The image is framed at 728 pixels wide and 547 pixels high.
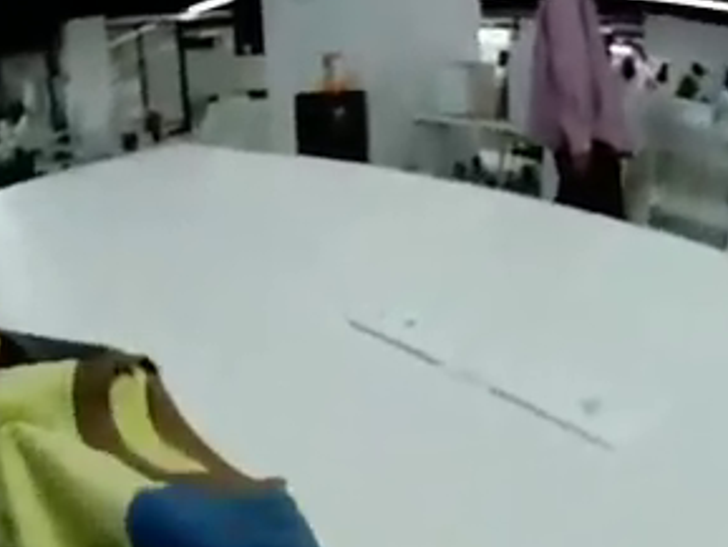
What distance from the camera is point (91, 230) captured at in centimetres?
89.0

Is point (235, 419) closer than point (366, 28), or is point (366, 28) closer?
point (235, 419)

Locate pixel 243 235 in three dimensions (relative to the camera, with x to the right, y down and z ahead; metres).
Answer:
(-0.182, -0.059, 0.799)

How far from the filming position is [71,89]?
4.68 m

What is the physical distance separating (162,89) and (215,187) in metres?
4.72

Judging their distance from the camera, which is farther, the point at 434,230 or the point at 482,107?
the point at 482,107

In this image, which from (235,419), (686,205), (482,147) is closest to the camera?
(235,419)

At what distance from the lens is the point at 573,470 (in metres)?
0.32

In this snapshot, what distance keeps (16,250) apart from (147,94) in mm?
4943

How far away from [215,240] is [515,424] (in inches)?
21.82

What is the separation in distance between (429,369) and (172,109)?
5.61 metres

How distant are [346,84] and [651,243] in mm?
2399

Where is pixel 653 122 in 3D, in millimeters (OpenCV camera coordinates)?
(1174, -632, 1877)

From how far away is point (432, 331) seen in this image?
50.5 cm

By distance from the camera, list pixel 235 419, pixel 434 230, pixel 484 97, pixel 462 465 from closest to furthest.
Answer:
pixel 462 465 → pixel 235 419 → pixel 434 230 → pixel 484 97

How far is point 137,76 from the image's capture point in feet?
16.62

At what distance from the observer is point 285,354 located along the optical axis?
0.47m

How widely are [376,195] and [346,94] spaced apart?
1.86 m

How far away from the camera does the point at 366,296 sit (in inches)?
22.99

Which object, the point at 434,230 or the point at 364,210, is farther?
the point at 364,210

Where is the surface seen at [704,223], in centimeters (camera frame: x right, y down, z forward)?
(134.8, -23.6, 180.5)

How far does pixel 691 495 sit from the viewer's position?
0.29 m

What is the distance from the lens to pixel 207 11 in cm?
501.4
